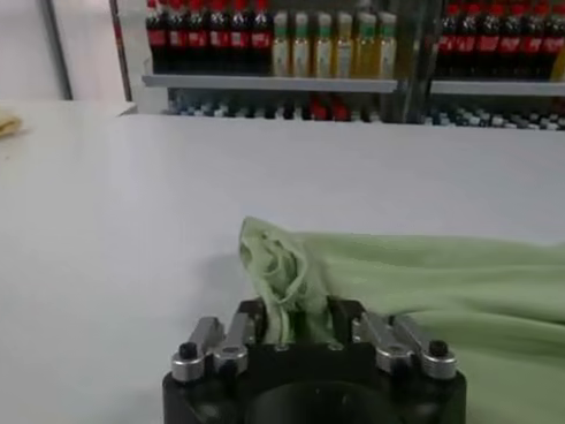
1. Would you say the spot at pixel (467, 115) is behind the spot at pixel (557, 217), depth-wise, from the camera's view?
Yes
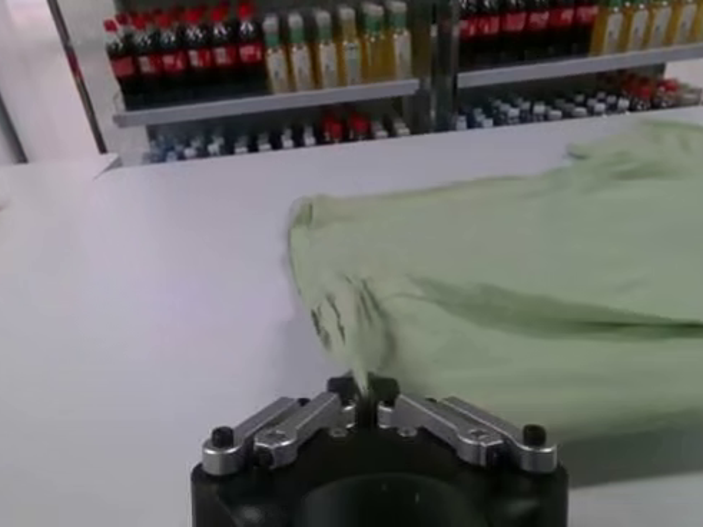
2. Would you say the spot at pixel (288, 79) is behind the spot at pixel (291, 267), depth-wise, from the camera's view?
Yes
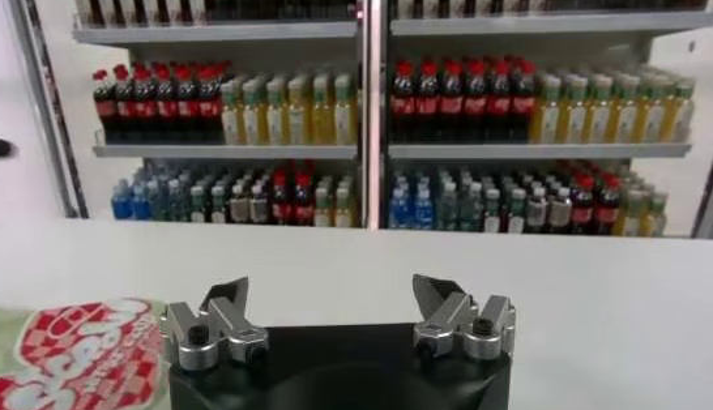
3. Would you say the spot at pixel (265, 42) is behind the spot at pixel (73, 341), depth-wise, from the camera's view?
Yes
